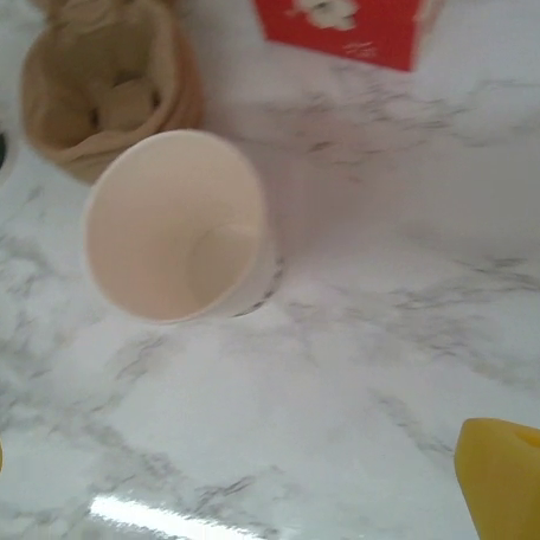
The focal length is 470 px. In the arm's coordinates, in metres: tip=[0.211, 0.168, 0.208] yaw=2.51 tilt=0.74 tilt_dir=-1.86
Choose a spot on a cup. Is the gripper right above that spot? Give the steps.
Cup: at (179, 225)
Spot straight below the gripper: (327, 402)
Error right in the image ≈ -0.081 m
Error up in the image ≈ 0.106 m
Image right, in the arm's axes = (cos(yaw), sin(yaw)) = (cos(2.51), sin(2.51)) = (-0.807, 0.590)
Image up, in the arm's axes = (-sin(yaw), cos(yaw)) = (-0.590, -0.807)
Move = error right × image right + error up × image up = -0.081 × (-0.807, 0.590) + 0.106 × (-0.590, -0.807) = (0.003, -0.133) m
New position = tip + move = (0.211, 0.168) + (0.003, -0.133) = (0.214, 0.035) m
Length of the move = √(0.003² + (-0.133)²) = 0.133 m
Lined up (within 0.02 m)? 0.133 ≥ 0.02, so no
